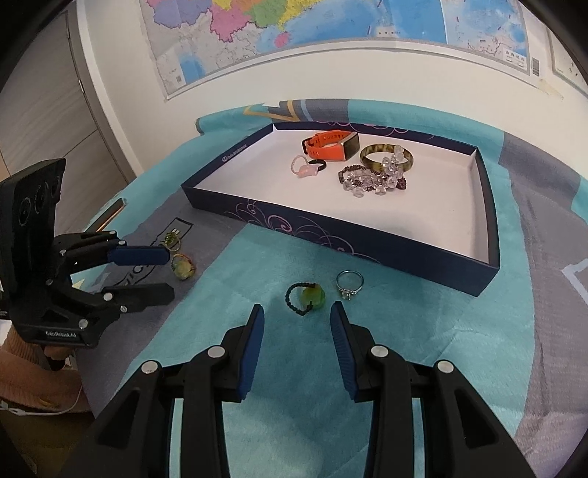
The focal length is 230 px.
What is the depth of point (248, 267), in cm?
16.8
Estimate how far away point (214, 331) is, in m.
0.137
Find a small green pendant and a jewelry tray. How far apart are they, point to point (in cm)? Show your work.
Small green pendant: pixel (313, 296), depth ≈ 13.3 cm
Jewelry tray: pixel (436, 229), depth ≈ 15.2 cm
Offset in the image plane ≈ 10.9 cm
Depth offset = 15.2 − 13.3 = 1.9 cm
Distance = √(offset in the image plane² + depth offset²) = √(10.9² + 1.9²) = 11.1 cm
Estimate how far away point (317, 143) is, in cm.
26.9
